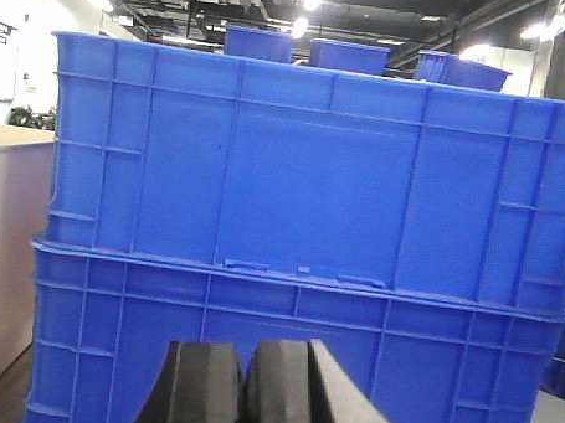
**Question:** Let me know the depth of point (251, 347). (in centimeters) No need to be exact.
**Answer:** The camera is 49 cm from point (251, 347).

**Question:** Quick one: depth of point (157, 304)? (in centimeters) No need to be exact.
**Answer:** Maybe 48 cm.

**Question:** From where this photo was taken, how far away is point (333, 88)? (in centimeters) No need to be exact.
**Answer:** Estimated at 47 cm.

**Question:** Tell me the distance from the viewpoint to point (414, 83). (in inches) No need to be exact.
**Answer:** 19 in.

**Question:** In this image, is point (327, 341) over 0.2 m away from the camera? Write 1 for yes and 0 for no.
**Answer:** 1

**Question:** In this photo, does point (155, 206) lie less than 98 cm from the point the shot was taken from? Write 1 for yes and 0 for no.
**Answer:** 1

